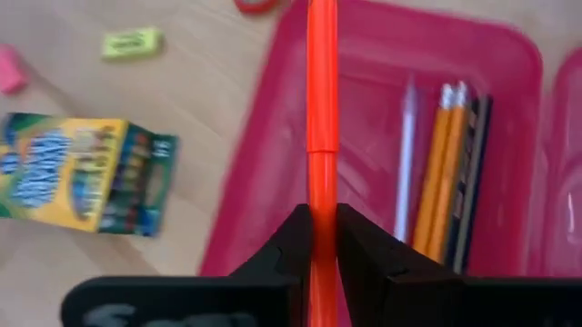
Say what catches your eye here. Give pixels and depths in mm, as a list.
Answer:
- orange marker [320, 91]: 98 mm

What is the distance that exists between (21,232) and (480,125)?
315 mm

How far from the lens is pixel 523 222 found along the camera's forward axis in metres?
0.133

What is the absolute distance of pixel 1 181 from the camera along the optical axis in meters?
0.191

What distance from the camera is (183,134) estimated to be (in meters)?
0.209

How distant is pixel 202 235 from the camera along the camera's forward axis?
190mm

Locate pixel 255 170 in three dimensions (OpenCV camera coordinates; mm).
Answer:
(-24, 4, 195)

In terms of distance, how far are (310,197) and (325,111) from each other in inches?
1.15

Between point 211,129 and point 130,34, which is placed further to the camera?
point 130,34

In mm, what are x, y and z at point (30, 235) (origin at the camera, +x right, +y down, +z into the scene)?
(-187, 51, 208)

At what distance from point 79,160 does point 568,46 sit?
0.318 meters

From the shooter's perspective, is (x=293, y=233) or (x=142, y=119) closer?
(x=293, y=233)

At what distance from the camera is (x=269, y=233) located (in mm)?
184

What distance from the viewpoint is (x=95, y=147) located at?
186 mm

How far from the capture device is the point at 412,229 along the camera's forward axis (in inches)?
6.63

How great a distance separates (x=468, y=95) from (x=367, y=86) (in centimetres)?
6.0

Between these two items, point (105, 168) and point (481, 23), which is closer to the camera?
point (481, 23)

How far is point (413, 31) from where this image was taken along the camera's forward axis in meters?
0.168
